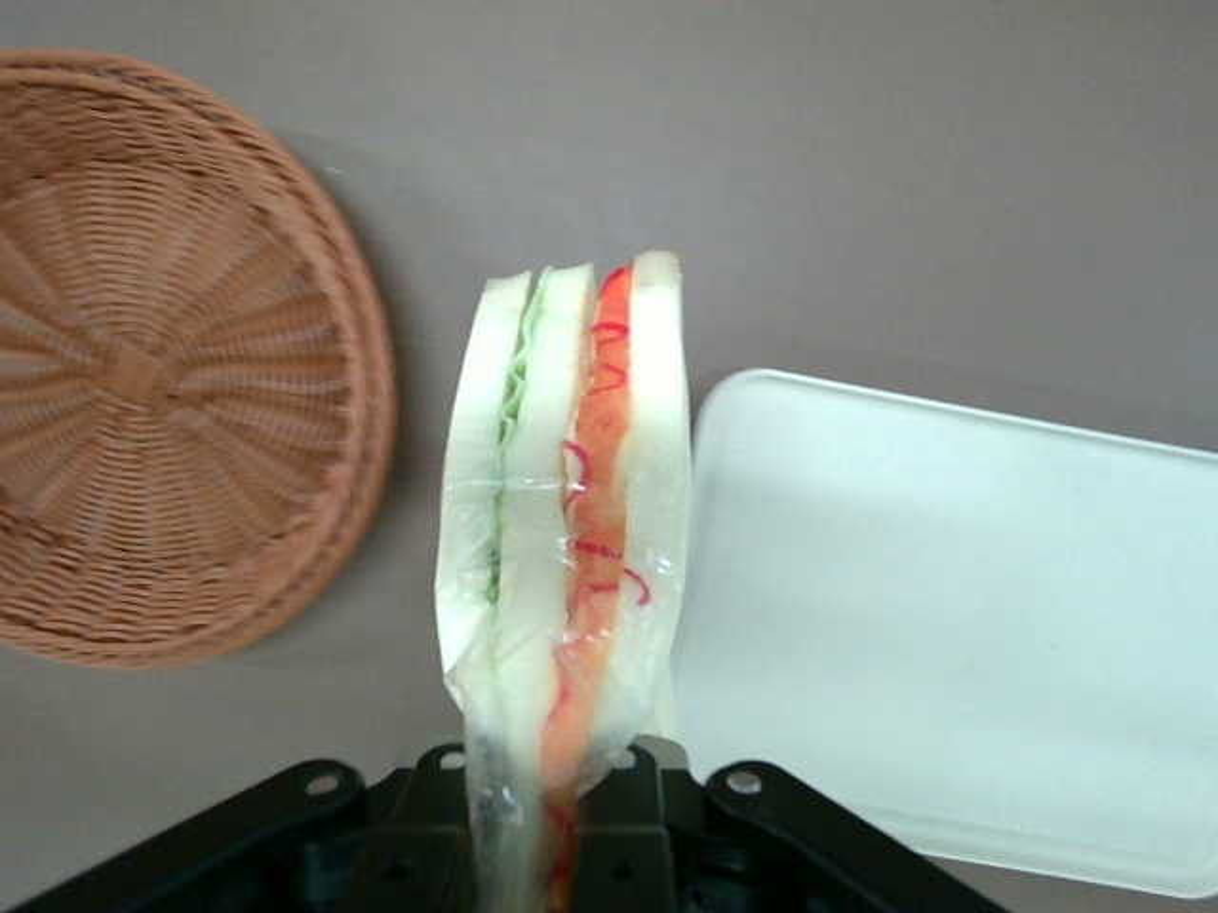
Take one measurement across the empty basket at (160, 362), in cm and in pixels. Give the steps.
True size ≈ 27.0 cm
Edges: (198, 88), (198, 657)
Size in pixels = 657 − 88 = 569 px
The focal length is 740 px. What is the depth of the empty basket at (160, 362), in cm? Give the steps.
Distance = focal length × true size ÷ size in pixels = 740 × 27.0 ÷ 569 = 35.1 cm
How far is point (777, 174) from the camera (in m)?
0.383
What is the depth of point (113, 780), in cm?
44.6
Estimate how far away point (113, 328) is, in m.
0.385
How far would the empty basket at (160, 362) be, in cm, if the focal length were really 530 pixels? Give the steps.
Distance = focal length × true size ÷ size in pixels = 530 × 27.0 ÷ 569 = 25.1 cm
